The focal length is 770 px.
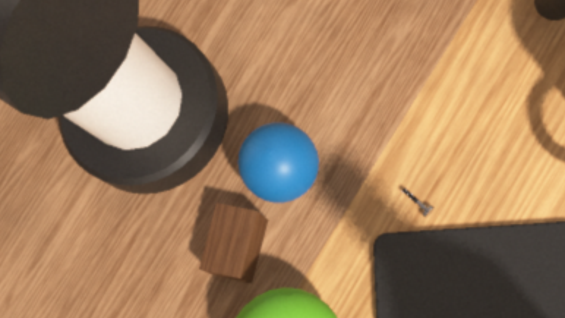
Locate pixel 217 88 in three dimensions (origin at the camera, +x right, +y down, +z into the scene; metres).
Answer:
(-0.046, -0.050, 0.573)

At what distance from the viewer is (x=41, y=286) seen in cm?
59.5

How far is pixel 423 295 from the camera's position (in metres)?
0.52

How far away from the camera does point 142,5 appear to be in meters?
0.64

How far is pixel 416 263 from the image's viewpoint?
523mm

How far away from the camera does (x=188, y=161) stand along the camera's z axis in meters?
0.56

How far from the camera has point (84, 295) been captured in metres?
0.58

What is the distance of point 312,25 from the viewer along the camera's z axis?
1.976ft

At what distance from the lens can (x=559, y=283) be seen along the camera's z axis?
0.50 m

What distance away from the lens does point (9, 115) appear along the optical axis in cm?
64.3
